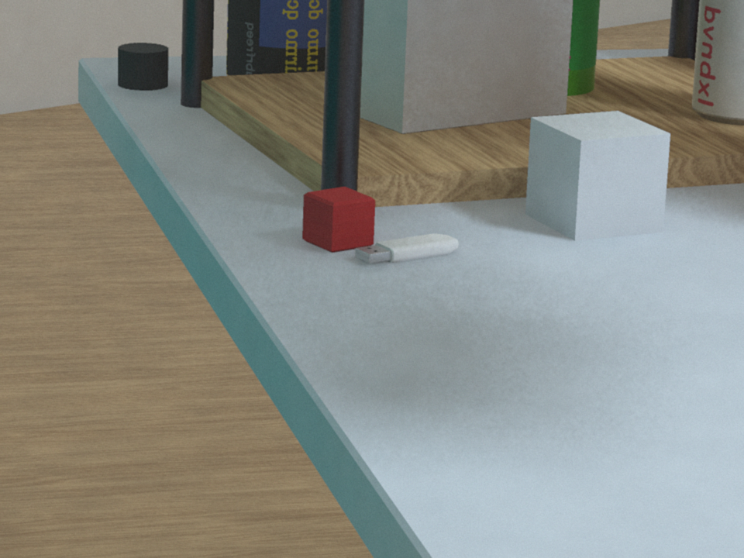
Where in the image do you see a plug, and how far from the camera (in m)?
(408, 249), 1.219 m

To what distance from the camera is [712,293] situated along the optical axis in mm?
1191

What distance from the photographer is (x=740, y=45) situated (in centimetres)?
142.9

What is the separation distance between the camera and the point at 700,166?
4.509ft

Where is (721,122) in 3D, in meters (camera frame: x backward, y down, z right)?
(-1.448, -0.087, 0.194)

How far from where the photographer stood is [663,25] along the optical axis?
516.2 centimetres

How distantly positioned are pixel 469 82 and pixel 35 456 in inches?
56.24

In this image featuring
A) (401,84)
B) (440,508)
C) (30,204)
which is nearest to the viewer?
(440,508)

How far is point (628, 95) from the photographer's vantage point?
150.7 centimetres

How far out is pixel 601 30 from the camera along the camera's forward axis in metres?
5.085

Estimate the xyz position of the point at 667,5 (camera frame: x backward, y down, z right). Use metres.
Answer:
(-5.215, -0.549, 0.593)

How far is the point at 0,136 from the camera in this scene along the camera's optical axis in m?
4.083

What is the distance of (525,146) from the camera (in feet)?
4.527

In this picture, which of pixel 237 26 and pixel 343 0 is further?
pixel 237 26

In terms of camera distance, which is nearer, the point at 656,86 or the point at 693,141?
the point at 693,141

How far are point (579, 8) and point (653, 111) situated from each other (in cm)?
7.4

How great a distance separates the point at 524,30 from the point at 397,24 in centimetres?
7.9

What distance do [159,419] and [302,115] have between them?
1.476 metres

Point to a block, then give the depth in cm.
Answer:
(339,219), 122.5 cm
